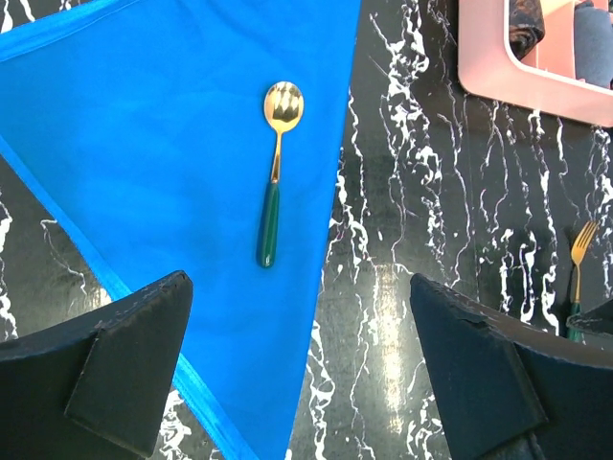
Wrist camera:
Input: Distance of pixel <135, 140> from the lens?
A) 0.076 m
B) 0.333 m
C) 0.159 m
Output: B
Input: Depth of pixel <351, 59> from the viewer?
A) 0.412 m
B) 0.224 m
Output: A
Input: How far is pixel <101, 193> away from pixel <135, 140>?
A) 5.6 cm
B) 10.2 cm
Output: A
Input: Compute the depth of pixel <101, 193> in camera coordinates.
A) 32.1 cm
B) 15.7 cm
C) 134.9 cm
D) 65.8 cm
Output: A
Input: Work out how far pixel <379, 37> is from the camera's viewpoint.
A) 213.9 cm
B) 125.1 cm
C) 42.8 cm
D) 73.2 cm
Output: C
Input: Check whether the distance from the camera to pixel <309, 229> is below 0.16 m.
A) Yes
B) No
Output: B
